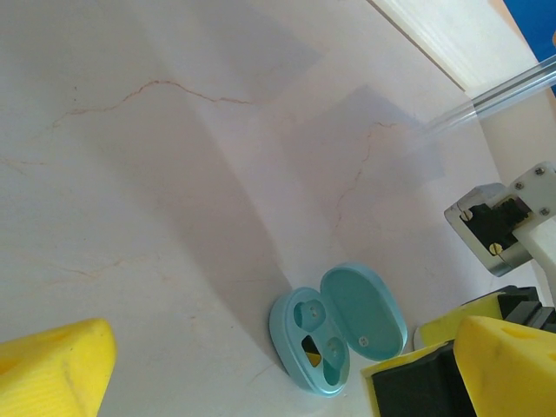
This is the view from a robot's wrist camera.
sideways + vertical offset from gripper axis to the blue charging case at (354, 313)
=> right by 4.1 cm, down by 6.6 cm
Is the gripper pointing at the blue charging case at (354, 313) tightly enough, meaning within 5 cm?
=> no
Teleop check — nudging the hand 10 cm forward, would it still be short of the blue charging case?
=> no
